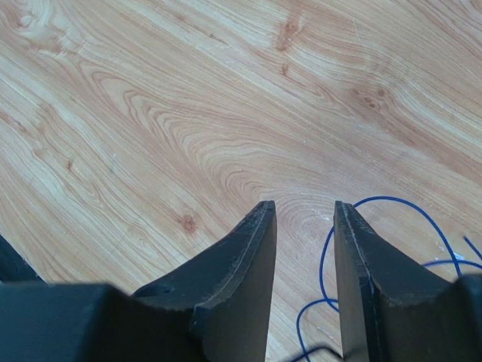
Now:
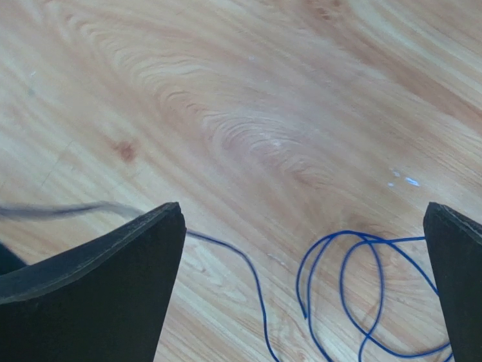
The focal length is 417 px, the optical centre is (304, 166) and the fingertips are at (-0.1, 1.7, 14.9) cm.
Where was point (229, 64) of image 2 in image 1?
[284, 146]
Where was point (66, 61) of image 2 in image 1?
[144, 145]
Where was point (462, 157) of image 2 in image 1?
out of view
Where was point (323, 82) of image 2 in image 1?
[369, 162]
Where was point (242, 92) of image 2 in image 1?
[295, 171]
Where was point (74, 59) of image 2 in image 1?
[150, 143]
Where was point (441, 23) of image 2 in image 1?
[477, 108]
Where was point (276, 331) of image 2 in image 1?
out of view
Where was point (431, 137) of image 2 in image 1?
[474, 213]
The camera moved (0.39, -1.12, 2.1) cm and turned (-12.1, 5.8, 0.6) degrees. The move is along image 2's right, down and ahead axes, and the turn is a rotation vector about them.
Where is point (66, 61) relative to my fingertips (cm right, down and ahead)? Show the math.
Match in image 1: (144, 145)
Lens distortion: small
With the camera's turn undone = (144, 145) rotated by (12.1, -5.8, -0.6) degrees = (86, 53)
Parallax in x = 86 - 66 = 20 px
Pixels from centre = 86 - 304 = -218 px
Depth = (focal length * move right - pixels from centre * move ahead) / parallax = (417 * 0.39 - (-218) * 2.1) / 20 = (162.63 - (-457.8)) / 20 = 620.43 / 20 = 31.0 cm
Right of the camera ≈ -17.8 cm
Down from the camera ≈ -7.9 cm
From the fingertips = (right, down, depth) - fingertips = (-17.8, -7.9, 31.0) - (-0.1, 1.7, 14.9) = (-17.7, -9.6, 16.1) cm
Between the fingers? no
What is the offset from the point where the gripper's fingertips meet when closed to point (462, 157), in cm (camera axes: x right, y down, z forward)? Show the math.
Match in image 1: out of view, so can't triangulate
Estimated depth ≈ 26.0 cm
Right of the camera = (x - centre x) * depth / focal length = (462 - 304) * 26.0 / 417 = 9.9 cm
Down from the camera = (y - centre y) * depth / focal length = (157 - 166) * 26.0 / 417 = -0.6 cm
From the fingertips = (right, down, depth) - fingertips = (9.9, -0.6, 26.0) - (-0.1, 1.7, 14.9) = (10.0, -2.3, 11.1) cm
Between the fingers? no
